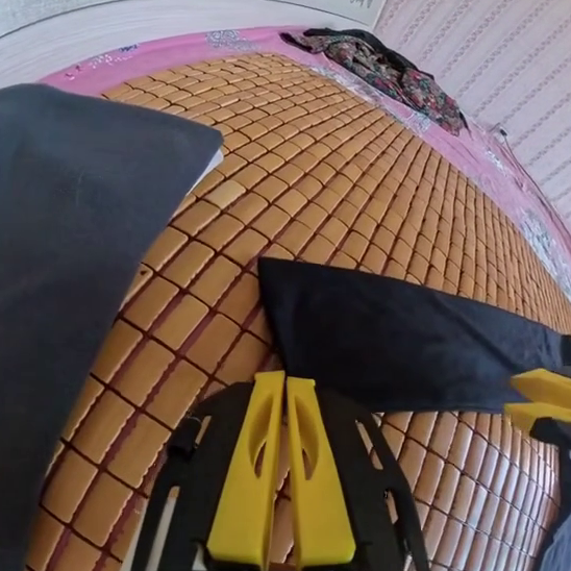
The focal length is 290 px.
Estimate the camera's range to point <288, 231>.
304 mm.

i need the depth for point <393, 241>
368 mm.

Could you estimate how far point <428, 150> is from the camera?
647 mm.

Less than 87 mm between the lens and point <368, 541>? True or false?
True.

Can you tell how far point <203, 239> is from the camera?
263 mm.

